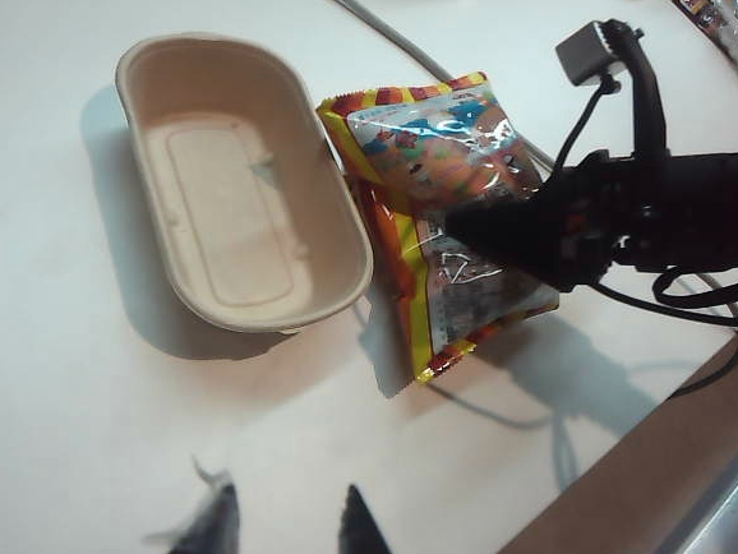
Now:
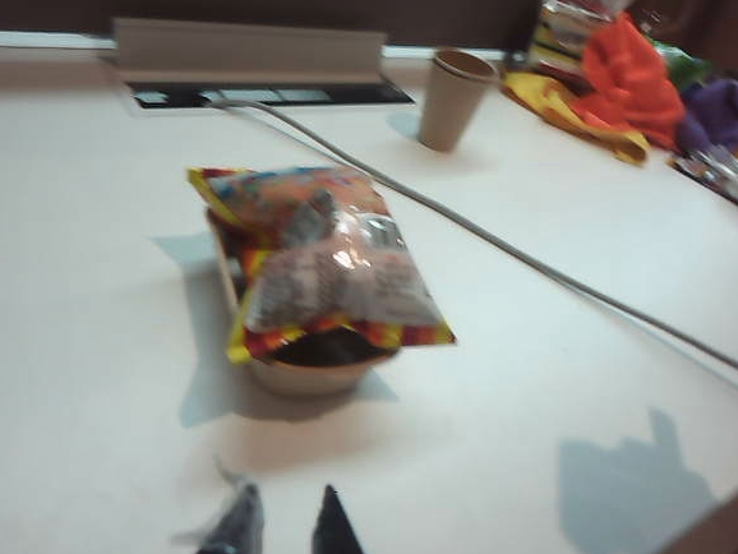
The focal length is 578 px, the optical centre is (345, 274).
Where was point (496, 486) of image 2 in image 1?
[448, 419]
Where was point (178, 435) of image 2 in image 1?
[102, 387]
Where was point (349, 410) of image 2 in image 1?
[301, 340]
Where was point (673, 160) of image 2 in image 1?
out of view
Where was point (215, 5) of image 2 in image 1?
out of view
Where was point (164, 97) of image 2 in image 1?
out of view
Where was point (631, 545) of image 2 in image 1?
[566, 471]
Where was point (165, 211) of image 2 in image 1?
[59, 48]
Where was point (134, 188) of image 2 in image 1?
[12, 7]
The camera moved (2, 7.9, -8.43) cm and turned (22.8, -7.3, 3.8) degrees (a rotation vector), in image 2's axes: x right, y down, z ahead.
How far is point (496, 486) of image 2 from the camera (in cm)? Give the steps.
In image 1: (448, 419)
Lens distortion: small
Without the rotation = (448, 419) rotated by (-22.8, 7.3, -3.8) degrees = (579, 707)
Shift in y = 707 - 486 = 221 px
Pixels from centre = 707 - 274 = 433 px
Depth = (focal length * move down - pixels from centre * move ahead) / shift = (578 * 7.9 - 433 * (-8.43)) / 221 = (4566.2 - (-3650.19)) / 221 = 8216.39 / 221 = 37.2 cm
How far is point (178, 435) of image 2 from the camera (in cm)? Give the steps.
In image 1: (102, 387)
Lens distortion: small
Without the rotation = (102, 387) rotated by (-22.8, 7.3, -3.8) degrees = (167, 666)
Shift in y = 666 - 435 = 231 px
Pixels from centre = 666 - 274 = 392 px
Depth = (focal length * move down - pixels from centre * move ahead) / shift = (578 * 7.9 - 392 * (-8.43)) / 231 = (4566.2 - (-3304.56)) / 231 = 7870.76 / 231 = 34.1 cm
